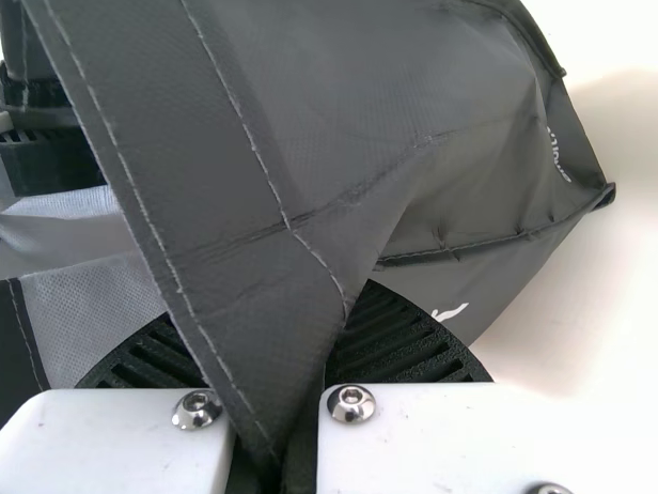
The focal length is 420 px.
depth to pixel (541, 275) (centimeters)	36.0
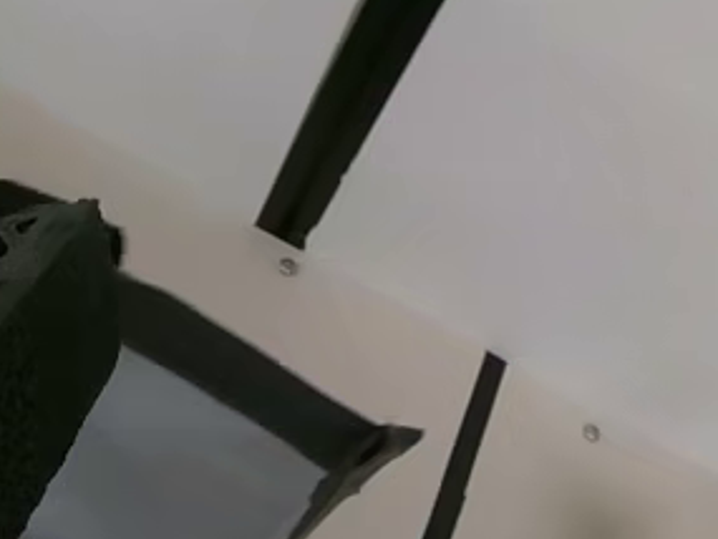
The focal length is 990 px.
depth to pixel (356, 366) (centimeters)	70.9
